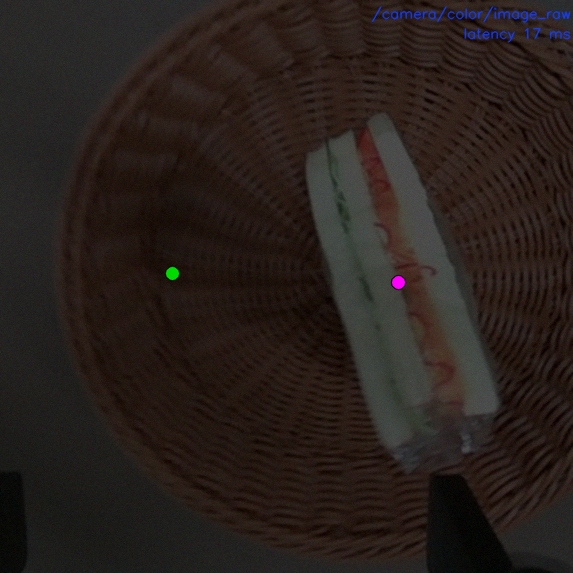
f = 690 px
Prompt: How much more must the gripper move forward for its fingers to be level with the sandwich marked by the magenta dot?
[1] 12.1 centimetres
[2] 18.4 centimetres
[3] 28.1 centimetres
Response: 1

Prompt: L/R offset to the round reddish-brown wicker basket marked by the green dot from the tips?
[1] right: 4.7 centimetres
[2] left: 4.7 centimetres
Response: 2

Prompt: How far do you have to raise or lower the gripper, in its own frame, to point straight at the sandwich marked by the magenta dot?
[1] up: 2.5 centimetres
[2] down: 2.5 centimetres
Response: 1

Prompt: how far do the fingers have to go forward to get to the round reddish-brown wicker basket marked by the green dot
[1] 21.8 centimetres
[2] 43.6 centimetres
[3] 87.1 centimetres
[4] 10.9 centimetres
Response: 1

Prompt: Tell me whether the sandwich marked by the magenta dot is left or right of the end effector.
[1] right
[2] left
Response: 1

